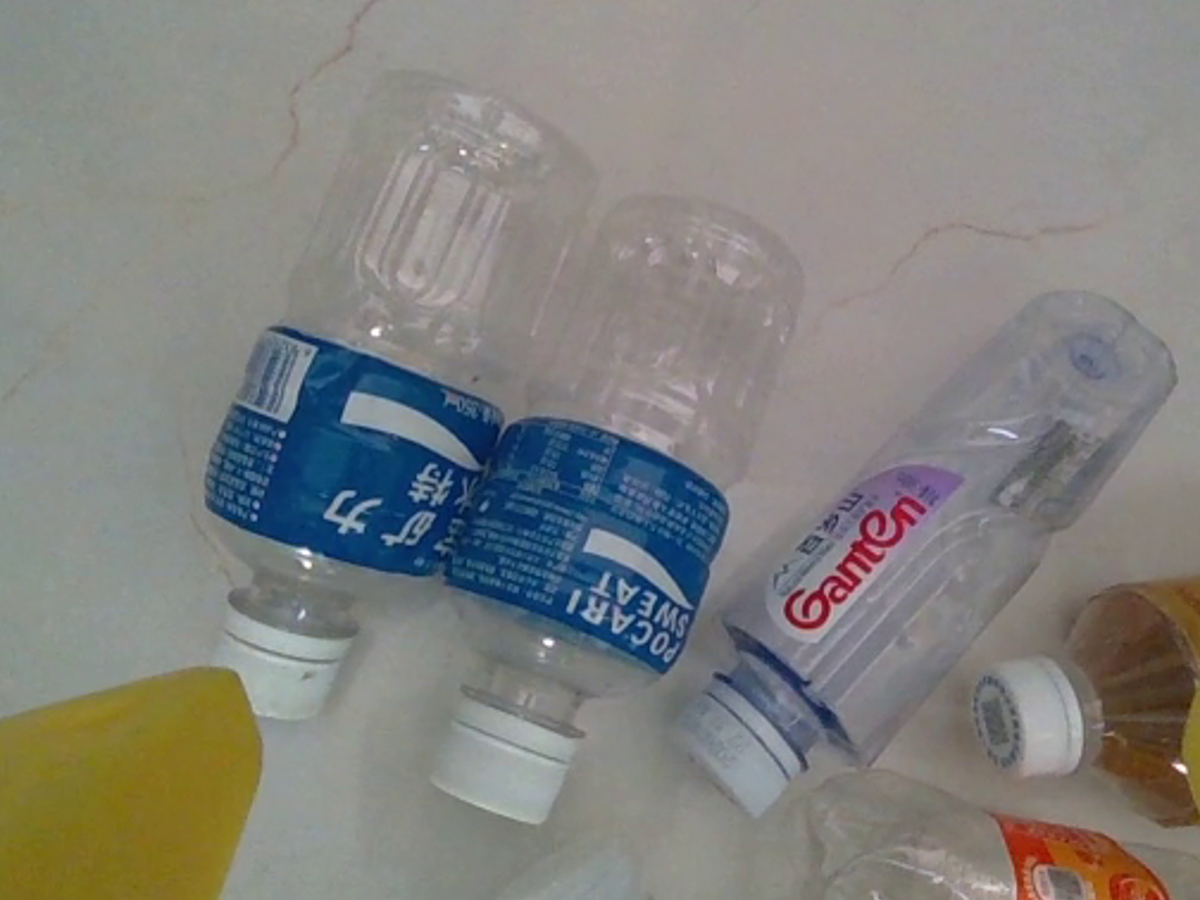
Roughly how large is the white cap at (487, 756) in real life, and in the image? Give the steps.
True size ≈ 3.0 cm
Endpoints: (440, 741), (562, 782)
Size in the image = √((562 - 440)² + (782 - 741)²) = 129 px
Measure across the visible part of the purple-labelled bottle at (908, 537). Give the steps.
True size ≈ 5.1 cm
Endpoints: (848, 486), (996, 611)
Size in the image = √((996 - 848)² + (611 - 486)²) = 194 px
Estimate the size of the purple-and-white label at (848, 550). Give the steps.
True size ≈ 6.0 cm
Endpoints: (775, 622), (933, 467)
Size in the image = √((933 - 775)² + (622 - 467)²) = 221 px
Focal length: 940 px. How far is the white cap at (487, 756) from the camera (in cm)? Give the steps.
Distance = focal length · true size / size in the image = 940 · 3.0 / 129 = 21.9 cm
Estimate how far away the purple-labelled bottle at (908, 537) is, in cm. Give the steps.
Distance = focal length · true size / size in the image = 940 · 5.1 / 194 = 24.7 cm
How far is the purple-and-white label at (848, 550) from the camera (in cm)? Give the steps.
Distance = focal length · true size / size in the image = 940 · 6.0 / 221 = 25.5 cm
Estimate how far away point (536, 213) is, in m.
0.24
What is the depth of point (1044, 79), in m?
0.37
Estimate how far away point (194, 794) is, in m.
0.08
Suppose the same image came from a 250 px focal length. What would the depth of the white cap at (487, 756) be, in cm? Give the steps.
Distance = focal length · true size / size in the image = 250 · 3.0 / 129 = 5.8 cm
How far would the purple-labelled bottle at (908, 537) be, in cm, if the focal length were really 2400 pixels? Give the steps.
Distance = focal length · true size / size in the image = 2400 · 5.1 / 194 = 63.1 cm
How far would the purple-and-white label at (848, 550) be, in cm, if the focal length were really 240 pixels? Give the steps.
Distance = focal length · true size / size in the image = 240 · 6.0 / 221 = 6.5 cm
